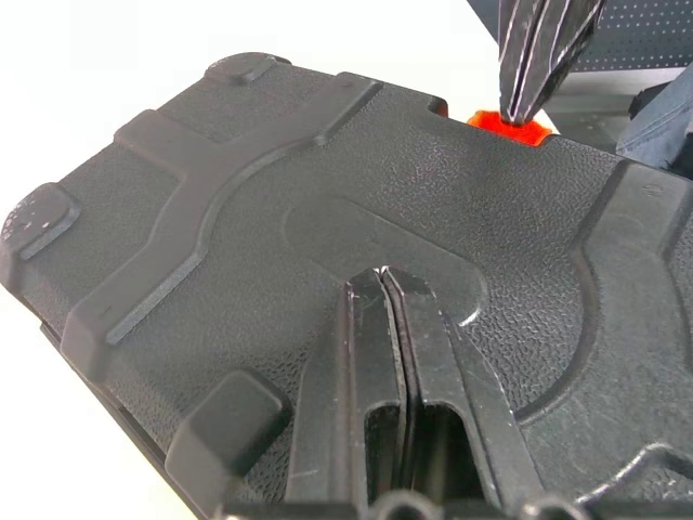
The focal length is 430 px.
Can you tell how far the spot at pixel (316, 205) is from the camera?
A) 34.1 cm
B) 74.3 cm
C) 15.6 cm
C) 15.6 cm
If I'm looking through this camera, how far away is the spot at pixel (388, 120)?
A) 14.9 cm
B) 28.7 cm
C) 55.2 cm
A) 14.9 cm
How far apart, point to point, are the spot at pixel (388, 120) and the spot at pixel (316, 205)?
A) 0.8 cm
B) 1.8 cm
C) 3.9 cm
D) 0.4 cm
C) 3.9 cm
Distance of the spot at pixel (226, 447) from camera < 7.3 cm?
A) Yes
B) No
B) No
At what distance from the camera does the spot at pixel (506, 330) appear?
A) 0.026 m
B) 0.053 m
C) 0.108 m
C) 0.108 m
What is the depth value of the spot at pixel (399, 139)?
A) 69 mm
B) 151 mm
B) 151 mm
